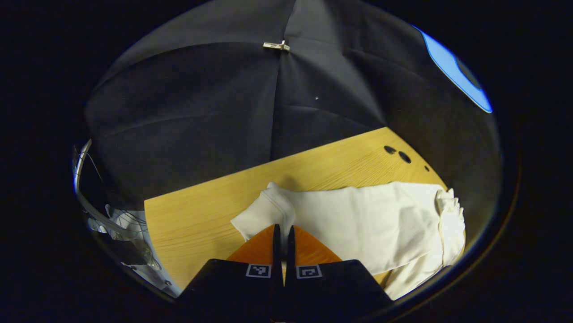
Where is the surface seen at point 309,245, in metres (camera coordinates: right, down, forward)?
(0.018, 0.072, 0.094)

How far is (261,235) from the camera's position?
0.11 m

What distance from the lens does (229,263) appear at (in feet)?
0.20

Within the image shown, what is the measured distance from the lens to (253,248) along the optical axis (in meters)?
0.09

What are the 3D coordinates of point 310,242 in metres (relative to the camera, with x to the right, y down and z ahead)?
(0.020, 0.072, 0.098)

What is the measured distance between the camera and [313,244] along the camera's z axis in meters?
0.10

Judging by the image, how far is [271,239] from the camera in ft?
0.33

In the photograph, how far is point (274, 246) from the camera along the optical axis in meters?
0.09

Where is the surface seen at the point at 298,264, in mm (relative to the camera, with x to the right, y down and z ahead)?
(8, 72, 70)

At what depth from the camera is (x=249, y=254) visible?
78 mm

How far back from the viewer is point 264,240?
0.10 m

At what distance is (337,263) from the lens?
0.204 ft
